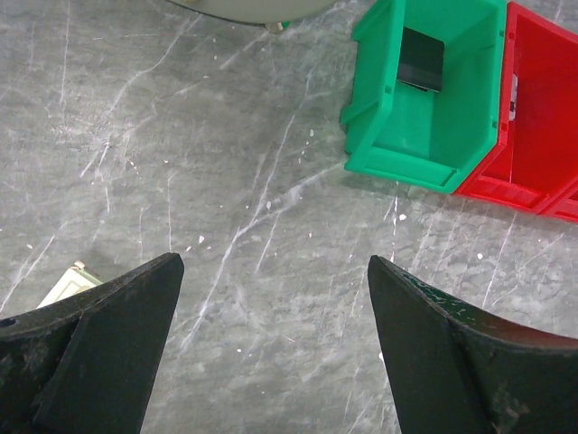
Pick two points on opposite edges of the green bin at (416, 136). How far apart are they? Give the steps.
Real span ~ 12.9 cm
Opposite edges: (353, 87), (498, 98)
Span in pixels = sqrt((498 - 353)**2 + (98 - 87)**2) = 145 px
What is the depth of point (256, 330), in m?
0.31
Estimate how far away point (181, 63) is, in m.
0.31
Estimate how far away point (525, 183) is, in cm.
39.6
